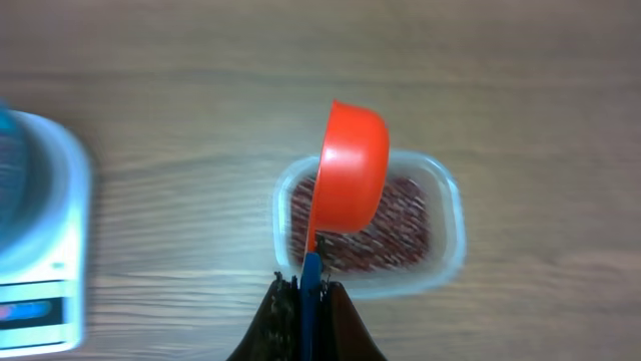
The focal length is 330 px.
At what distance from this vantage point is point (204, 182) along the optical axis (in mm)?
337

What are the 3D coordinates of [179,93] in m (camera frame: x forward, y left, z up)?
(0.354, 0.151, 0.093)

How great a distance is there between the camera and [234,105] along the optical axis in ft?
1.170

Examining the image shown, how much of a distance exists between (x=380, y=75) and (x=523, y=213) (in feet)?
0.734

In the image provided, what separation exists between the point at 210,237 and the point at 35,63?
0.882 ft

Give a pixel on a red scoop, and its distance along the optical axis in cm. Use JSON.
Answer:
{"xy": [351, 170], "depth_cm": 13.2}

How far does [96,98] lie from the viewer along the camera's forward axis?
1.131 feet

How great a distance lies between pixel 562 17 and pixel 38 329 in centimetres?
67.3

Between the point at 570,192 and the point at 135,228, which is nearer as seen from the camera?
the point at 135,228

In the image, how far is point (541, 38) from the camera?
41.0cm

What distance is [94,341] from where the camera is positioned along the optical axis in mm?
300

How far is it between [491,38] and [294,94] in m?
0.259

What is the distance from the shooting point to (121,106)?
34.5 cm

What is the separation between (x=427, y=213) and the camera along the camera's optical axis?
315mm

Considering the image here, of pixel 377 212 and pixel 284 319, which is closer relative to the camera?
pixel 284 319

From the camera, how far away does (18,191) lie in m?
0.230

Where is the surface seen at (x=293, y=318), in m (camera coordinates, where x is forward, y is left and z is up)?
(0.071, 0.005, -0.030)

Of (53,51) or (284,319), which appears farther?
(53,51)
